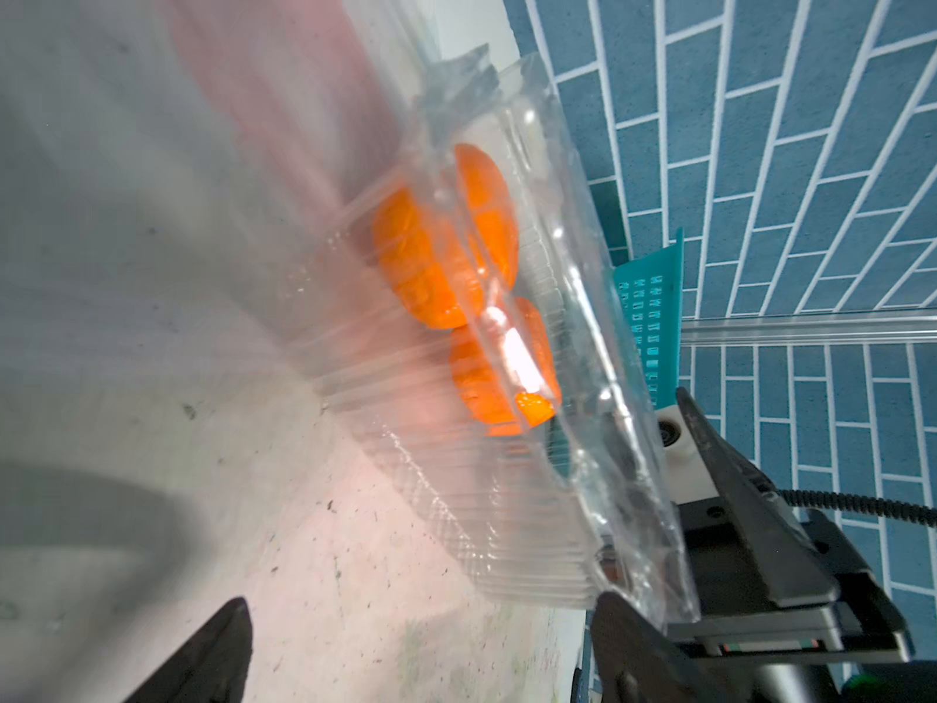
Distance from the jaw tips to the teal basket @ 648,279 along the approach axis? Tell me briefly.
0.305 metres or so.
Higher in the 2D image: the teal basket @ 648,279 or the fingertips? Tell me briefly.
The teal basket @ 648,279 is higher in the 2D image.
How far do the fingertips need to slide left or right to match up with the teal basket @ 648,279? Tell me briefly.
0.212 metres to the right.
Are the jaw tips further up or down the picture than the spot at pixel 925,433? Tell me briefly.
In the picture, the jaw tips appear further down.
